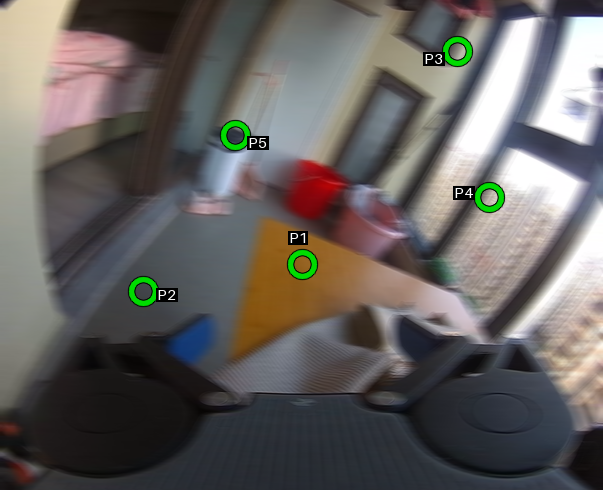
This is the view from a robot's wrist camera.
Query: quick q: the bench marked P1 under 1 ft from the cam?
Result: Nope
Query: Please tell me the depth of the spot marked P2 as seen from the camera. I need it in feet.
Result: 2.8
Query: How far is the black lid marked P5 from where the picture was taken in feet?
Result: 4.7
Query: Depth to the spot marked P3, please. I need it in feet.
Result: 4.9
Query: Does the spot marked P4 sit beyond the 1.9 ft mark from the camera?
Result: Yep
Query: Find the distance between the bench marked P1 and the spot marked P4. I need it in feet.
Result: 4.6
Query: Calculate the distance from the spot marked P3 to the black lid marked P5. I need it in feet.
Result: 5.9
